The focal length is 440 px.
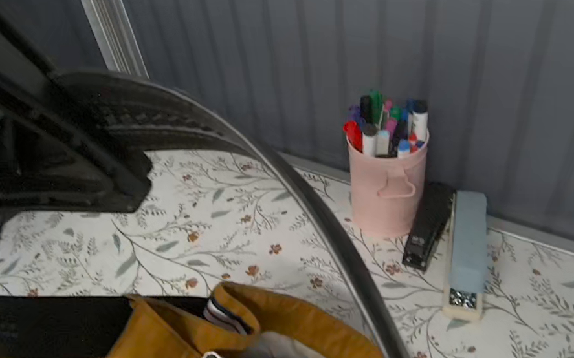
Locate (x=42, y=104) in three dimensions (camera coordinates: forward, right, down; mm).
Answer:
(118, -63, -18)

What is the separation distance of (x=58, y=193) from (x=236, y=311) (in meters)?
0.24

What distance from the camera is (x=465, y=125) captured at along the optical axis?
0.51 m

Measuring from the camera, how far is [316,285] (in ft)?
1.64

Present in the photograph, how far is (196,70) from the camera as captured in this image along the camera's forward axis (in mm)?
750

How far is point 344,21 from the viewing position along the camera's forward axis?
535mm

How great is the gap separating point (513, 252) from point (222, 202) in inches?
15.28

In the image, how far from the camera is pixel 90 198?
0.478 ft

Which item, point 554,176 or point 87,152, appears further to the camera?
point 554,176

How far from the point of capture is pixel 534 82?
1.449 ft

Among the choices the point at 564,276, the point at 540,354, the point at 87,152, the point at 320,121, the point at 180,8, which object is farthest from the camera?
the point at 180,8

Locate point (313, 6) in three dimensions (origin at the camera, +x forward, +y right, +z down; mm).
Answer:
(547, 35, -199)

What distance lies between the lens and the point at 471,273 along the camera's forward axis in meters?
0.41

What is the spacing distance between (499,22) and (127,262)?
1.667ft

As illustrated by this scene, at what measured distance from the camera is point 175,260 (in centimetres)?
56.1

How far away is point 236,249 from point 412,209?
8.90 inches

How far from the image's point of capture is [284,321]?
381 mm

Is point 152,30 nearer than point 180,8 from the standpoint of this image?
No

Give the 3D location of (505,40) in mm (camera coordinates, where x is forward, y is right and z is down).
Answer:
(438, 224, -132)

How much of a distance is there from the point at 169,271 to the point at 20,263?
0.22 m

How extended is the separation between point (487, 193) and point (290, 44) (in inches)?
12.57

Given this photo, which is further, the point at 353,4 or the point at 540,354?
the point at 353,4

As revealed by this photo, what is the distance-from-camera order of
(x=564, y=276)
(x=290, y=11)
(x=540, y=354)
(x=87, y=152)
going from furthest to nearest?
1. (x=290, y=11)
2. (x=564, y=276)
3. (x=540, y=354)
4. (x=87, y=152)
